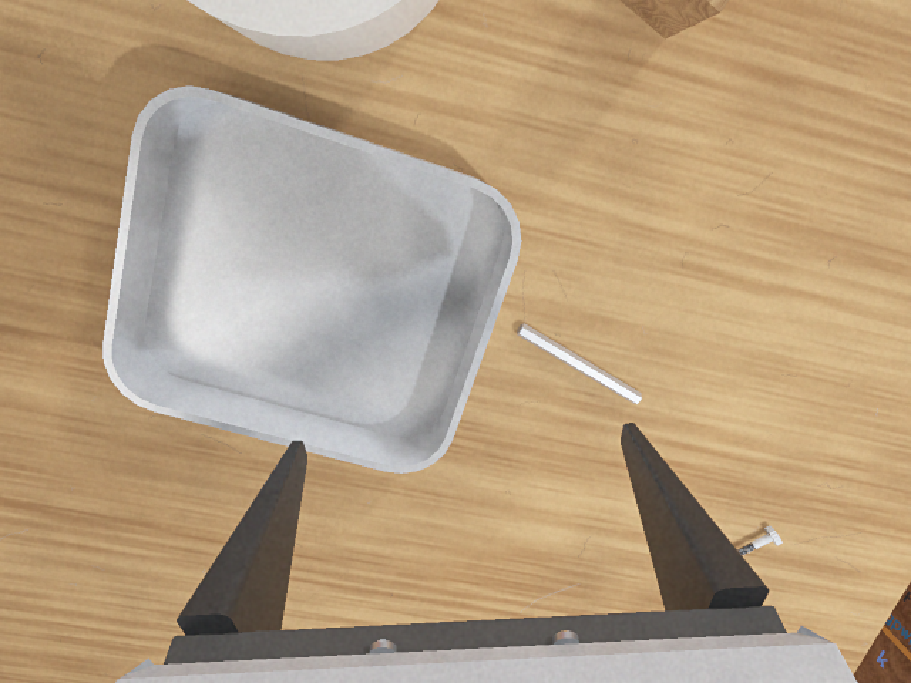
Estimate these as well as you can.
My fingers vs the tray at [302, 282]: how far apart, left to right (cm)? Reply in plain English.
Laterally, the tray at [302, 282] lies away from the gripper tips by 6.5 cm to the left.
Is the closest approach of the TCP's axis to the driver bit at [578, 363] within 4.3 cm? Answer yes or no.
no
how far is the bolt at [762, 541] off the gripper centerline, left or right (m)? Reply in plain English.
The off-center distance of the bolt at [762, 541] from the gripper centerline is 0.156 m to the right.
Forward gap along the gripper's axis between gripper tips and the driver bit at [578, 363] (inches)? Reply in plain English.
The gripper's remaining advance to be level with the driver bit at [578, 363] is 3.2 in.
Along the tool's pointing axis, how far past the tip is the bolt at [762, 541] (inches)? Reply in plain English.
In the gripper's forward direction, the gap from the tips to the bolt at [762, 541] measures 2.1 in.
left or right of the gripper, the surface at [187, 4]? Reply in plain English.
With the gripper as reference, the surface at [187, 4] sits to the left.
